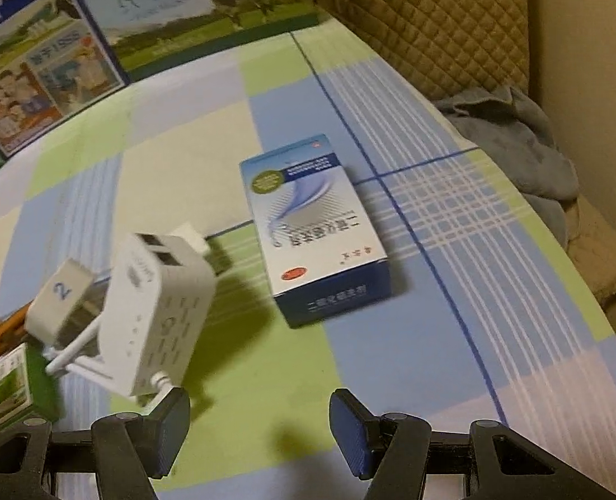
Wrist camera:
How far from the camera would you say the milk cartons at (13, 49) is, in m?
I'd say 0.406 metres.
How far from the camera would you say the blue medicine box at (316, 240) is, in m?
I'd say 0.235 metres.
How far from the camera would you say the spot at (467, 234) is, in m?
I'd say 0.264 metres.
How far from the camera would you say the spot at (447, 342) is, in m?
I'd say 0.223 metres.
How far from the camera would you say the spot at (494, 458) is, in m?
I'd say 0.069 metres.
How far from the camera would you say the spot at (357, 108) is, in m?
I'd say 0.370 metres.
